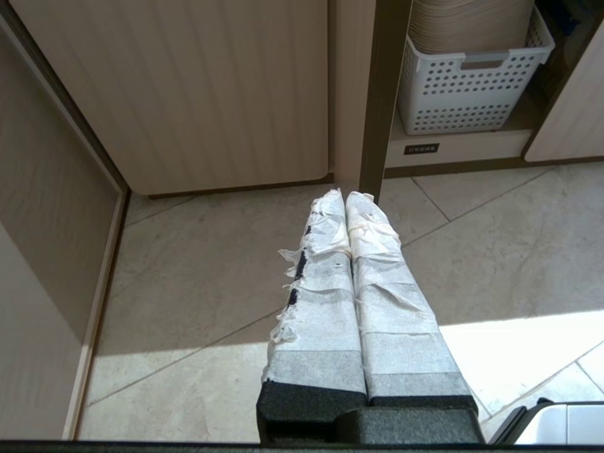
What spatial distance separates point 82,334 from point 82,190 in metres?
0.26

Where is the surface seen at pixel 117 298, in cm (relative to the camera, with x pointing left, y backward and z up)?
(36.5, -81.1, -14.4)

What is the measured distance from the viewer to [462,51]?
2.463ft

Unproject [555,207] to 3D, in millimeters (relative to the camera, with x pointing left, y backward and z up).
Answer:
(-552, -875, 41)

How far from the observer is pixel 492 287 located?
2.561ft

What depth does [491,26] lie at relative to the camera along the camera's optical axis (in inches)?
28.62

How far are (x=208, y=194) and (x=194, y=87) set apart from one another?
30.0 centimetres

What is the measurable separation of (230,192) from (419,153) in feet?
1.42

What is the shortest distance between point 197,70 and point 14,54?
0.26 m

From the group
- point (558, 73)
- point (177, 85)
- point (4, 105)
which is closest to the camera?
point (4, 105)

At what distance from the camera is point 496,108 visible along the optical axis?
85.1 cm

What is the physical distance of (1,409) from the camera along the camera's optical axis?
0.52 metres

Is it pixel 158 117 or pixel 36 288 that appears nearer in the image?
pixel 36 288

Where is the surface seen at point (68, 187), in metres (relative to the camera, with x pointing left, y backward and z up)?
(0.409, -0.720, 0.068)

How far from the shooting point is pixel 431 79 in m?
0.78

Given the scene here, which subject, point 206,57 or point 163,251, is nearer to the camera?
point 206,57

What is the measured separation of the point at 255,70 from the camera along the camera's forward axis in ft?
2.24

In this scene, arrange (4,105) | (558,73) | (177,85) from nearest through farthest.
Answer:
(4,105)
(177,85)
(558,73)

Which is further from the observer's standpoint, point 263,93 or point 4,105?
point 263,93

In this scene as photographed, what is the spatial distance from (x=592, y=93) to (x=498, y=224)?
11.58 inches

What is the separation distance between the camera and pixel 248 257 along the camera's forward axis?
0.85 metres

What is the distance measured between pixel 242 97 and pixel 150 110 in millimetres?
166

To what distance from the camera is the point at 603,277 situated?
0.78 metres
